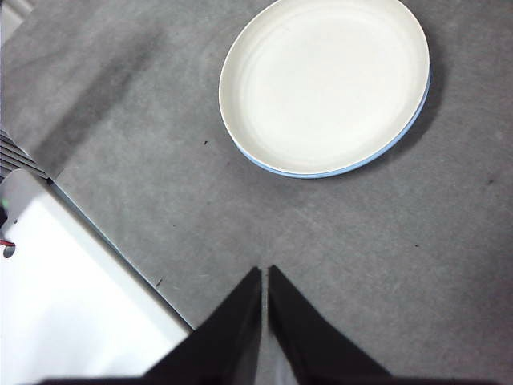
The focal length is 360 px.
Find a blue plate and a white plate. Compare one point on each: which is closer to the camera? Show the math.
Blue plate: at (337, 170), depth ≈ 31.7 cm
White plate: at (325, 80), depth ≈ 37.4 cm
Compare the depths: 31.7 < 37.4
Answer: blue plate
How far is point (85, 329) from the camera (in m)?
0.372
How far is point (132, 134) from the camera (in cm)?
44.9
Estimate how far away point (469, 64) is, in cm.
33.5
